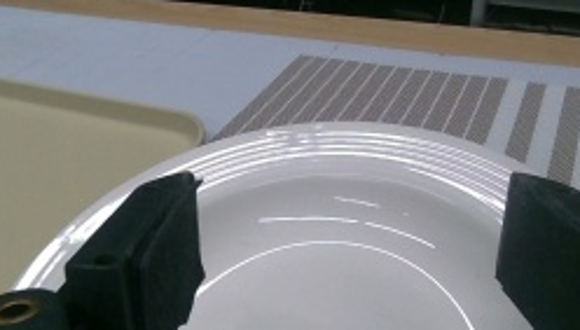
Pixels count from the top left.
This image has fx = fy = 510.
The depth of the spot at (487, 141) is 272 millimetres.
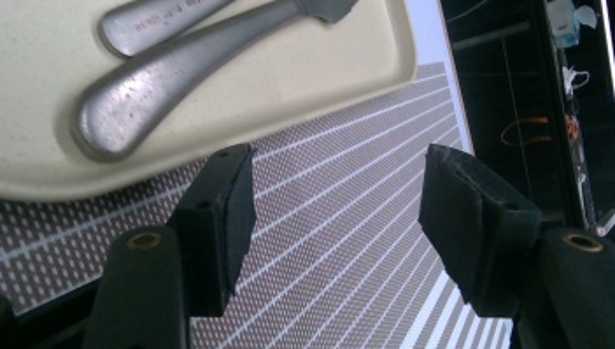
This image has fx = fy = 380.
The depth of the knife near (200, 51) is 120 millimetres.
